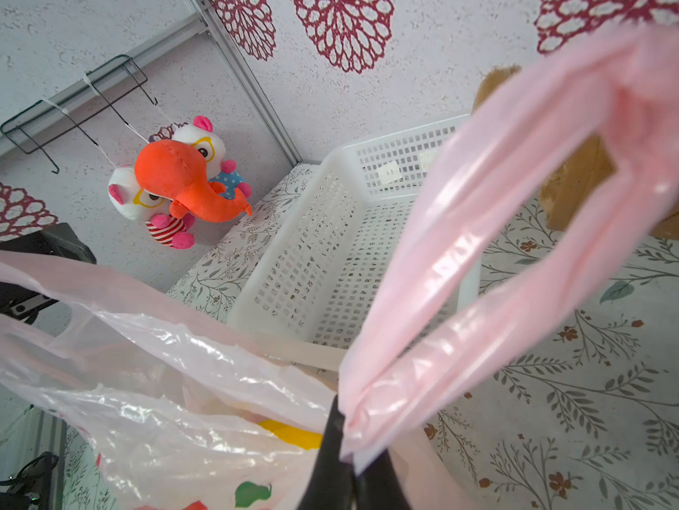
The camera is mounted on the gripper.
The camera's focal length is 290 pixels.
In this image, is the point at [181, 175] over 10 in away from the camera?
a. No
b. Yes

b

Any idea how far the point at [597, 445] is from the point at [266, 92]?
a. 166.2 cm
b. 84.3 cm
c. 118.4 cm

b

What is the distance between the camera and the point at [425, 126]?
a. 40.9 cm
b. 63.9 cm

a

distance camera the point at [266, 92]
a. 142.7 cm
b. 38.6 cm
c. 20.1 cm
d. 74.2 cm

d

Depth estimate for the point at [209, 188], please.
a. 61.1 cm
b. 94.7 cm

a

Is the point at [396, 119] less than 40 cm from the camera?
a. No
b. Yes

a

